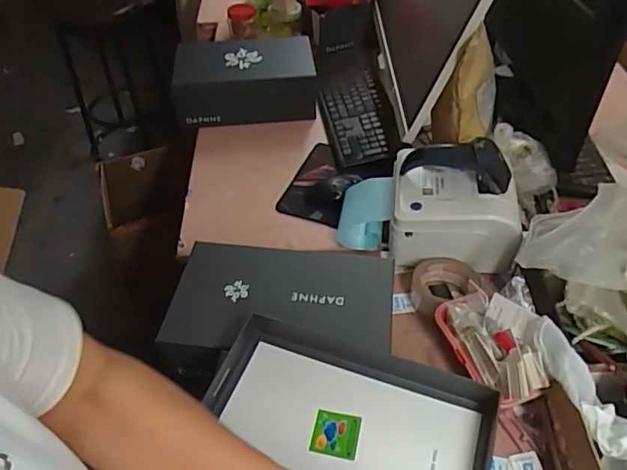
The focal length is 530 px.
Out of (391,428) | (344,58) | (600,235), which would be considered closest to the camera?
(391,428)

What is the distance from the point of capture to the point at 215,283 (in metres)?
0.734

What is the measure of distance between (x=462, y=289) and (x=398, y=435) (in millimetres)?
307

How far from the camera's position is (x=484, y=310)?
726 millimetres

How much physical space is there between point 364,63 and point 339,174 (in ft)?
0.965

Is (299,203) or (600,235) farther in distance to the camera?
(299,203)

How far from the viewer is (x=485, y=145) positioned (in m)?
0.787

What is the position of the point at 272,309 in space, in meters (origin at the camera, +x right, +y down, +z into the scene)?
(-0.055, 0.100, 0.712)

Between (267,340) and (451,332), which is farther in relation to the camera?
(451,332)

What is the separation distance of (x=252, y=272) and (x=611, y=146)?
0.533 meters

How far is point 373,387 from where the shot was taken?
2.057 ft

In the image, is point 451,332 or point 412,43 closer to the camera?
point 451,332

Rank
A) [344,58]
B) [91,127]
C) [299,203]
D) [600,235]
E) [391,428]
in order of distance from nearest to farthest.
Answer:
[391,428], [600,235], [299,203], [344,58], [91,127]

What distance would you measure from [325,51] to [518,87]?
476mm

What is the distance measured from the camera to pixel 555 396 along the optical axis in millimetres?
637

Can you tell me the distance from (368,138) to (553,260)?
49.3cm

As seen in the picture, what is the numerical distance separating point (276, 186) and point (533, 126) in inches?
19.84

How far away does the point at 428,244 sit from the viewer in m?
0.815

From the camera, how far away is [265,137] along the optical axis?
110.0cm

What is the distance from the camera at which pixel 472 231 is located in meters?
0.781

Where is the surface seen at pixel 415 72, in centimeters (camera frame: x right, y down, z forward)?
(24.9, -39.9, 129.9)

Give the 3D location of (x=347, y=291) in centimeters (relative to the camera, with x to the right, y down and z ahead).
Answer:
(4.6, 7.6, 71.8)

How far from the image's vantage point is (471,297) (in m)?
0.741
